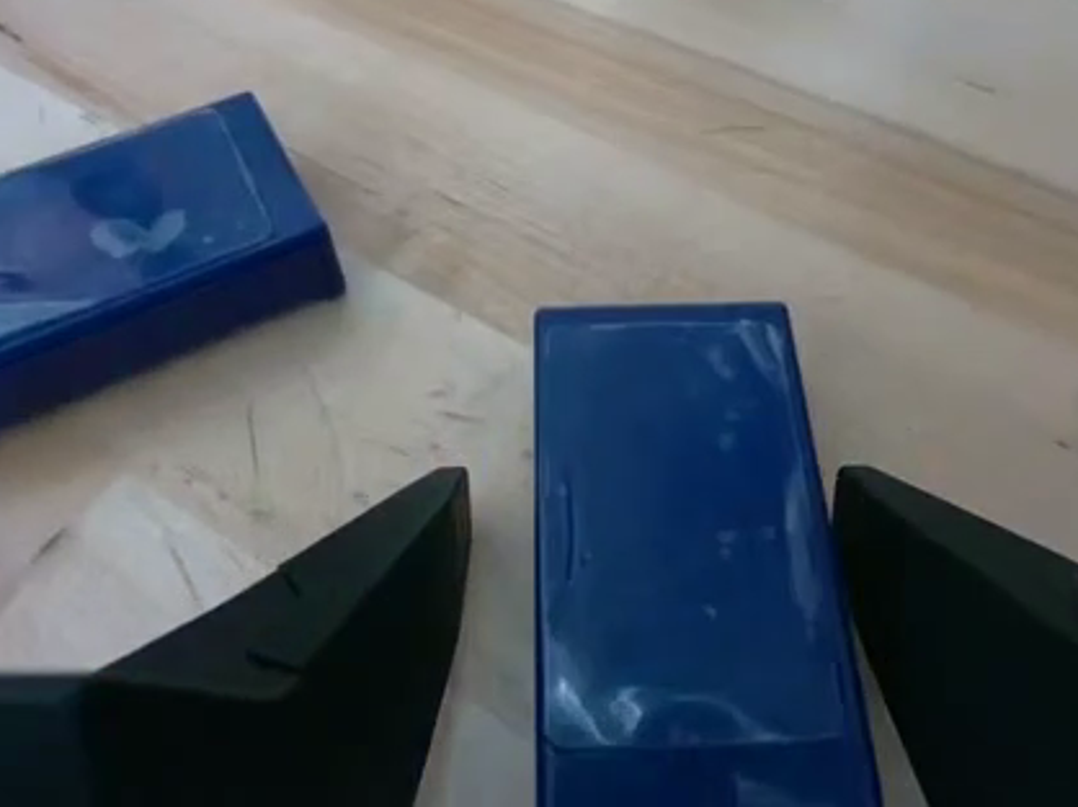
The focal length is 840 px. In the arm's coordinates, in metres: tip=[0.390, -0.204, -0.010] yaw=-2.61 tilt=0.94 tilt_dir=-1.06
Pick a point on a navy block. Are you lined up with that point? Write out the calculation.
Navy block: at (692, 534)
Spot straight below the gripper: (659, 496)
Offset right in the picture ≈ 0.002 m
Offset up in the picture ≈ -0.010 m
Picture right, in the arm's axes = (cos(yaw), sin(yaw)) = (cos(-2.61), sin(-2.61)) = (-0.862, -0.507)
Picture up, in the arm's axes = (-sin(yaw), cos(yaw)) = (0.507, -0.862)
Move = offset right × picture right + offset up × picture up = 0.002 × (-0.862, -0.507) + (-0.010) × (0.507, -0.862) = (-0.007, 0.008) m
Goal = tip + move = (0.390, -0.204) + (-0.007, 0.008) = (0.383, -0.196) m
Distance to move = √((-0.007)² + 0.008²) = 0.011 m
Lined up (within 0.02 m)? 0.011 < 0.02, so yes
